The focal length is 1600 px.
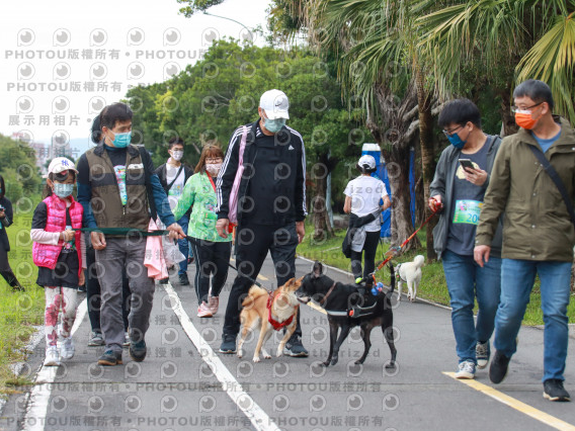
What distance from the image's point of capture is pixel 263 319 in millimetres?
14574

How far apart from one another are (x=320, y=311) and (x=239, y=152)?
6707 mm

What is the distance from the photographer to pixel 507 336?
455 inches

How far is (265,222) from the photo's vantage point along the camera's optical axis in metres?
14.8

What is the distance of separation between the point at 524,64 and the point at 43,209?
9834 mm

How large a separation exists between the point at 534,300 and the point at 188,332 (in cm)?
783

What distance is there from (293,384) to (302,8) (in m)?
23.3

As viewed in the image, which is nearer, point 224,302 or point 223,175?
point 223,175

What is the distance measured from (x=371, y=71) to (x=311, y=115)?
71.0ft

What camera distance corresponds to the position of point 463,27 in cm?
2079

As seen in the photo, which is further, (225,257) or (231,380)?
(225,257)

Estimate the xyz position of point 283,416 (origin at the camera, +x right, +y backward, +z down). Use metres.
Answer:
(-0.02, -10.58, 1.33)

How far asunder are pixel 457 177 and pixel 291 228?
8.39 ft

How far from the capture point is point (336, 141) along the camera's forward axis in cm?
4978

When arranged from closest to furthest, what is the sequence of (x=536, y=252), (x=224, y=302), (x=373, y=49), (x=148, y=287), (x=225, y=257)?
(x=536, y=252) → (x=148, y=287) → (x=225, y=257) → (x=224, y=302) → (x=373, y=49)

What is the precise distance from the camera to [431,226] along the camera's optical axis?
36.8 m

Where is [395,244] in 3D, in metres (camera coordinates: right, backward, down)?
(2.73, -40.50, 0.73)

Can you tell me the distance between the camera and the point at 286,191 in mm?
14759

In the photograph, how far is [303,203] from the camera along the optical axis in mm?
14999

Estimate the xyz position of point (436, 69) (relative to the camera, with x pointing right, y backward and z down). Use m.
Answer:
(2.01, -21.55, -1.97)

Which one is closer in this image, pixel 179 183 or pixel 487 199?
pixel 487 199

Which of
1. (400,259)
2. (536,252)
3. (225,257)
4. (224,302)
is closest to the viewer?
(536,252)

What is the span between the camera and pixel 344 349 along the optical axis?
15540 millimetres
